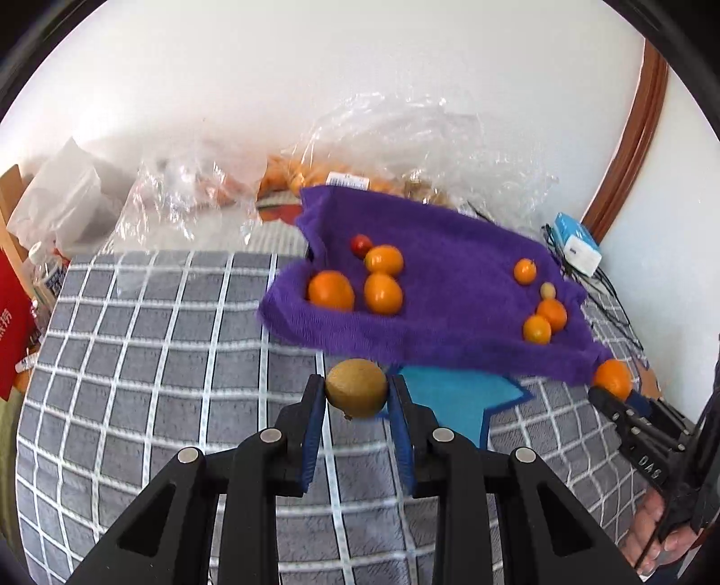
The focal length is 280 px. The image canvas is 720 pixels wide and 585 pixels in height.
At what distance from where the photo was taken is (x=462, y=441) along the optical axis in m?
0.071

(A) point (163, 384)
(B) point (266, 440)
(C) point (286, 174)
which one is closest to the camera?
(B) point (266, 440)

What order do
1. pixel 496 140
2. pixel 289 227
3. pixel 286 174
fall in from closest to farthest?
pixel 289 227 < pixel 286 174 < pixel 496 140

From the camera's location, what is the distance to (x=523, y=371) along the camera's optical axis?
22.3 cm

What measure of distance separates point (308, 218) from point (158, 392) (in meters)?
0.206

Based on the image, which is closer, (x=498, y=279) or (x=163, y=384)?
(x=163, y=384)

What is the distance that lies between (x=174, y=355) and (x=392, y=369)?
171 mm

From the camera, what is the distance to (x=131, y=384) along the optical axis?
0.153 meters

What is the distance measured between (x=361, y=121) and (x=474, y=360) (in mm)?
344

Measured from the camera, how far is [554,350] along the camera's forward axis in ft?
0.687

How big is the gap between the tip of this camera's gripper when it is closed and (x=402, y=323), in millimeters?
77

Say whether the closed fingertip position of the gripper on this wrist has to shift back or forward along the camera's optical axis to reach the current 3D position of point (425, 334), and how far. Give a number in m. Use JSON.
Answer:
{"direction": "forward", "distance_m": 0.064}

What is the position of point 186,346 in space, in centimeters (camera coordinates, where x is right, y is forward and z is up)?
(-13.1, 18.5, -2.6)

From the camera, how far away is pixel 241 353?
191mm

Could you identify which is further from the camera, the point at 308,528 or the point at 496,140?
the point at 496,140

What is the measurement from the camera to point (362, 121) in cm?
32.7

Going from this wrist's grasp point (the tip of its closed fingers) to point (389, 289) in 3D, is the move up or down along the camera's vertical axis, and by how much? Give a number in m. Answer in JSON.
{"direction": "up", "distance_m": 0.053}

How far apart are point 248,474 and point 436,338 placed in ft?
0.543

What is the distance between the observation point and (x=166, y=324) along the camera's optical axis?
0.631 ft

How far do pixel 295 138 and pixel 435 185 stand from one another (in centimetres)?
22.9

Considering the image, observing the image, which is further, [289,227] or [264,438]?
[289,227]

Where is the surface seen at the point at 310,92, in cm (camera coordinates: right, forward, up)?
(-6.7, 31.7, 33.4)

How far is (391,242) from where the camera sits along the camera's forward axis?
307mm

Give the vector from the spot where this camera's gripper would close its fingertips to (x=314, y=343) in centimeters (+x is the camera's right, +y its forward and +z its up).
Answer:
(-3.0, 7.4, 1.2)

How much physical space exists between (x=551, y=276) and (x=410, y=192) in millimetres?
238

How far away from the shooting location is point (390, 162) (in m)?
0.368

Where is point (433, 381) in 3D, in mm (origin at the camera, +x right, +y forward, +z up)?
(62, 210, -55)
